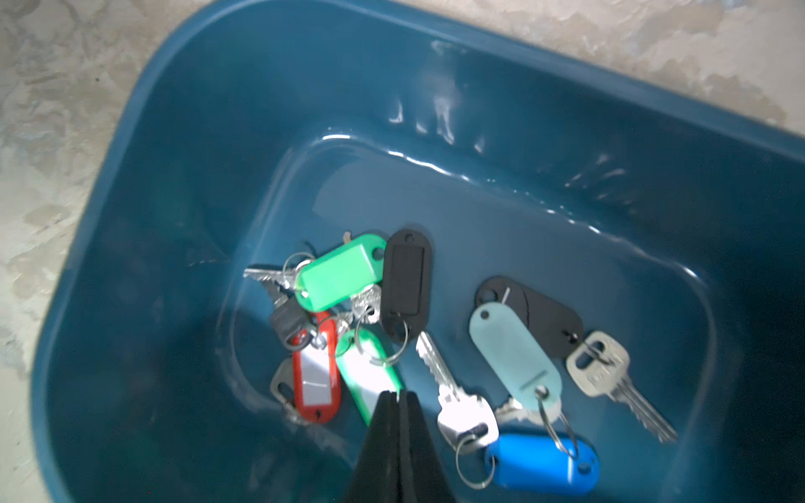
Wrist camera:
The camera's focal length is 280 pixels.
Query: If you slide a sheet of paper up over the printed photo from its bottom edge, which of the silver key at pixel (602,378) or the green-tagged key at pixel (336,276) gets hidden first?
Result: the silver key
Query: To get the green-tagged key at pixel (336,276) sliding toward the black-tagged key at pixel (554,323), which side of it do I hit, right or left, camera view?
Result: left
Query: Would moving the silver key at pixel (602,378) rightward in the camera view bring it horizontally closer to the green-tagged key at pixel (336,276)?
Result: no
